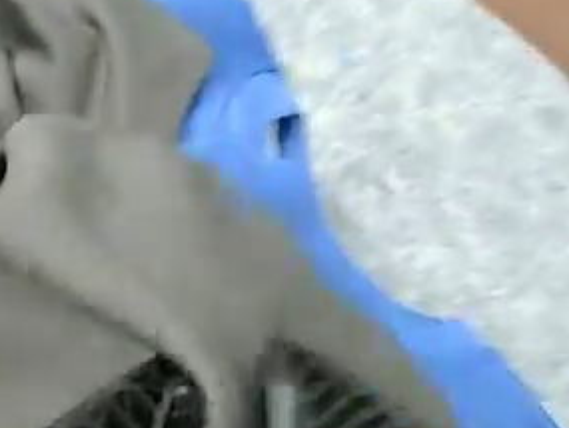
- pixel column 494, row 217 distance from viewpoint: 362 millimetres.
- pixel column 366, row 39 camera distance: 379 millimetres.
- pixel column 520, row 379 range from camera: 339 millimetres.
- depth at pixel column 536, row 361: 344 millimetres.
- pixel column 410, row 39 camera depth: 383 millimetres.
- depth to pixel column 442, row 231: 355 millimetres.
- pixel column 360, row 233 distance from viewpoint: 347 millimetres.
